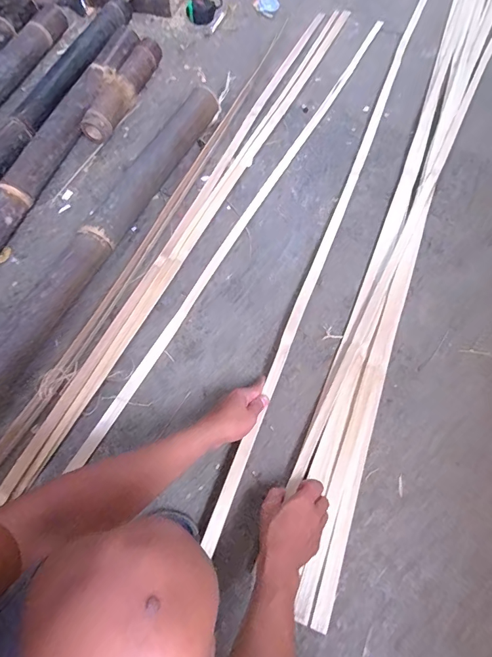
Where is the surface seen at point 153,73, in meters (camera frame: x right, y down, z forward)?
(-0.259, -0.717, 1.086)

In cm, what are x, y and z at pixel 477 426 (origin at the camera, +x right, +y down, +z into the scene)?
(39.7, 16.7, 66.2)

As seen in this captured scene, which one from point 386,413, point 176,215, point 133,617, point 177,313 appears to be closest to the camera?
point 133,617

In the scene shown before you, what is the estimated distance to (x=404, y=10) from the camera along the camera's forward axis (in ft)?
3.831

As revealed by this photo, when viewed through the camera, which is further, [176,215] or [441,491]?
[176,215]

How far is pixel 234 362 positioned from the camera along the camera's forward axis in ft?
2.386

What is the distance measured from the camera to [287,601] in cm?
44.4

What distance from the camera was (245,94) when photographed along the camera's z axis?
1.016 metres

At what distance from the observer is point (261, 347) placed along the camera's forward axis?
2.414ft

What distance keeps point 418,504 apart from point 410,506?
0.013m

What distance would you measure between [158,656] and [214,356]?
0.551m

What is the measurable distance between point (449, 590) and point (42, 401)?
2.333ft

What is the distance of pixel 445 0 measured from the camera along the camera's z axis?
3.832 ft

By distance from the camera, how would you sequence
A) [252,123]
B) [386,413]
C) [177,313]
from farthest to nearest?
1. [252,123]
2. [177,313]
3. [386,413]

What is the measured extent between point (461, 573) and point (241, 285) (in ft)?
1.975

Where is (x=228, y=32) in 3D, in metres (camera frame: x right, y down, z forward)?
(-0.052, -0.887, 1.158)

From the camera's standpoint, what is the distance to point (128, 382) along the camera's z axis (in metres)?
0.710

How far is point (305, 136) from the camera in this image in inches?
38.38

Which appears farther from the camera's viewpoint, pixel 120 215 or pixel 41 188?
pixel 41 188

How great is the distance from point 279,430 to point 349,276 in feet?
1.139

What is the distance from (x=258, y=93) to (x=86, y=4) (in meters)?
0.707

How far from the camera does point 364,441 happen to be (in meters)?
0.653

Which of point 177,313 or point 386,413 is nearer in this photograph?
point 386,413
